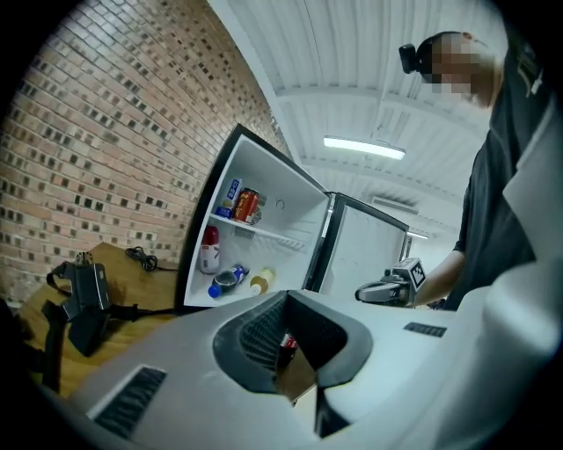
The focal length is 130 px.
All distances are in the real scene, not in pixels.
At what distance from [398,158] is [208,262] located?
7.844ft

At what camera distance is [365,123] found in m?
1.460

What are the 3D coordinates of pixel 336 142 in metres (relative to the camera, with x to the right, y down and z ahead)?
(0.797, -1.208, 1.699)

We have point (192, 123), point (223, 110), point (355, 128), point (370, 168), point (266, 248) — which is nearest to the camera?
point (266, 248)

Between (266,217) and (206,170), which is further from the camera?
(206,170)

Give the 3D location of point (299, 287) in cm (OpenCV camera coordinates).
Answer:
(6.5, 24.1, 47.3)

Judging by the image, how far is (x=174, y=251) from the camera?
0.915 meters

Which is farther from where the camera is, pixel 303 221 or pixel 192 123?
pixel 192 123

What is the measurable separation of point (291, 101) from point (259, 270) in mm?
2240

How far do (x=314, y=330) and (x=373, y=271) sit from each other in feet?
1.886

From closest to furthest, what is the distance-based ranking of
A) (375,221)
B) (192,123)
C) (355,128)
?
(375,221), (192,123), (355,128)

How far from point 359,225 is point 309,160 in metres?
2.854

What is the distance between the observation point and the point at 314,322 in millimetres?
64

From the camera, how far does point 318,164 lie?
2.840 meters

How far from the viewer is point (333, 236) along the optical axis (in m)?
0.463

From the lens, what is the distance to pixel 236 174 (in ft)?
1.448

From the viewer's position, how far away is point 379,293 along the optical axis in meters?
0.235

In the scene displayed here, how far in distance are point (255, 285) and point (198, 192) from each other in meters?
0.990

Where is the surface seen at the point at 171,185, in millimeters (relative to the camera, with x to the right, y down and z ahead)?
(-800, -279, 772)

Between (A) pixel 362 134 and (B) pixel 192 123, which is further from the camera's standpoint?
(A) pixel 362 134

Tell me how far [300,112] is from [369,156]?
1.552 meters

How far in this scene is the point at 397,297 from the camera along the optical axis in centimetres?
22.8

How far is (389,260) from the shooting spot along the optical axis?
1.615ft
